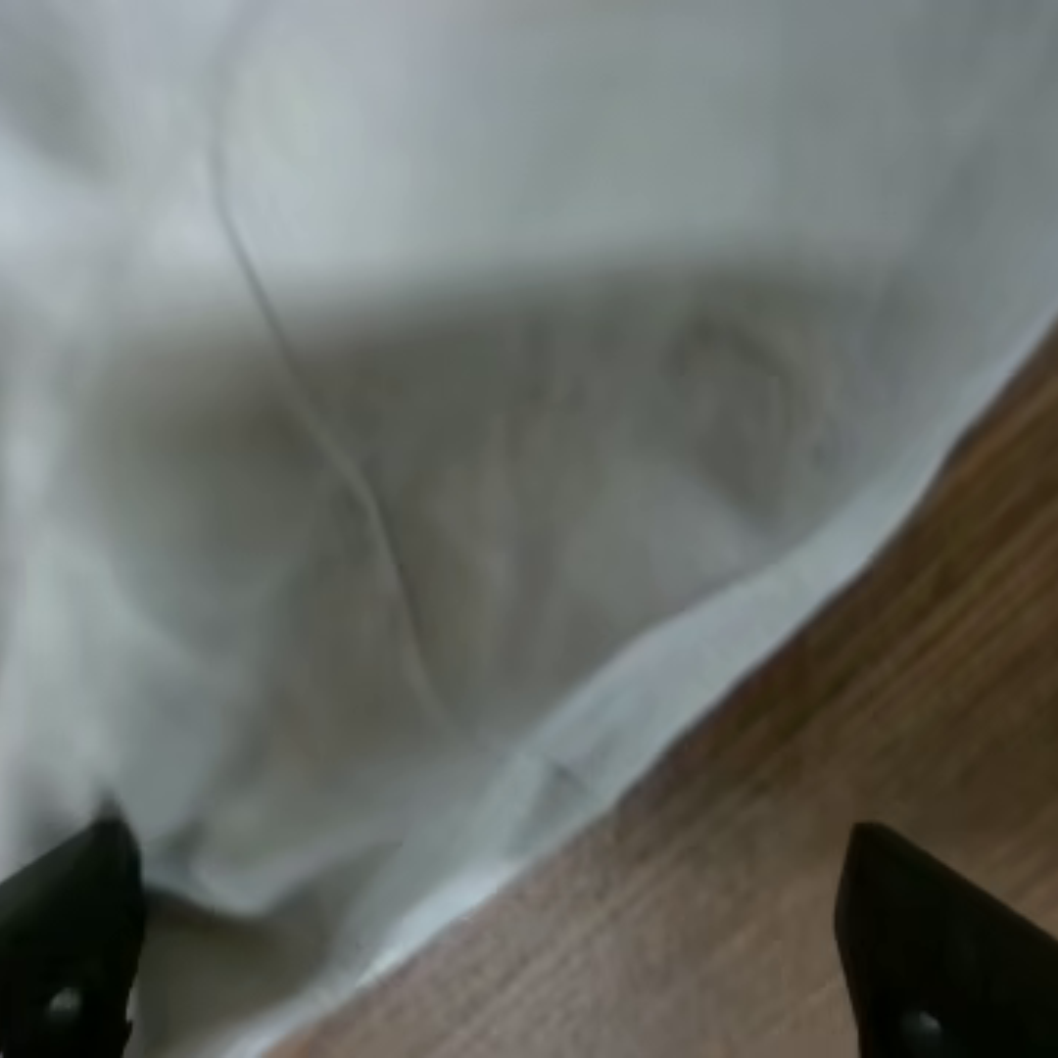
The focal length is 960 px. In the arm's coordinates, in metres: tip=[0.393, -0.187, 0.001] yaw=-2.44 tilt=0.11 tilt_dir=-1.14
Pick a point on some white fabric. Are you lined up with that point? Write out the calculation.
White fabric: pixel (42, 542)
Spot straight below the gripper: (487, 823)
Offset right in the picture: about -0.041 m
Offset up in the picture: about 0.033 m
Picture right, in the arm's axes = (cos(yaw), sin(yaw)) = (cos(-2.44), sin(-2.44)) = (-0.764, -0.645)
Picture up, in the arm's axes = (-sin(yaw), cos(yaw)) = (0.645, -0.764)
Move = offset right * picture right + offset up * picture up = -0.041 * (-0.764, -0.645) + 0.033 * (0.645, -0.764) = (0.053, 0.001) m
Goal = tip + move = (0.393, -0.187) + (0.053, 0.001) = (0.446, -0.186) m
Distance to move = sqrt(0.053^2 + 0.001^2) = 0.053 m
Lined up (within 0.02 m)? 0.053 >= 0.02, so no
